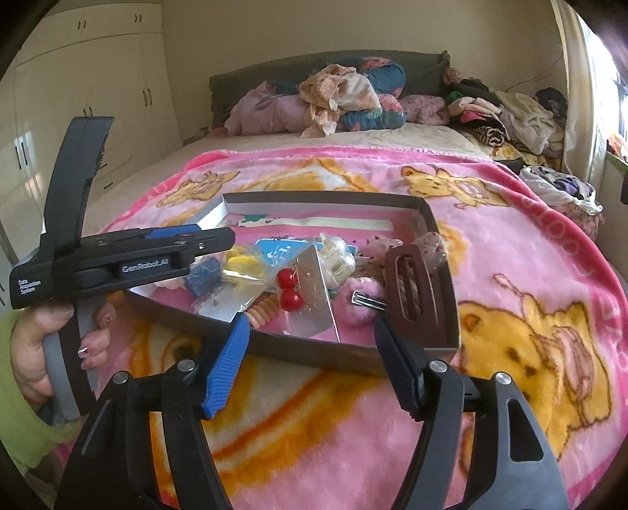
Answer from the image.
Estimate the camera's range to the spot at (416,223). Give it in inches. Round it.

about 11 in

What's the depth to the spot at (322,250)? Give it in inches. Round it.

about 8 in

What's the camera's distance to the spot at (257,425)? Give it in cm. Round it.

about 13 cm

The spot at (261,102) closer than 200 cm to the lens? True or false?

true

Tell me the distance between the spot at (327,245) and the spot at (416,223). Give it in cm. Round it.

about 16 cm

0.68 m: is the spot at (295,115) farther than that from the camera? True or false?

true

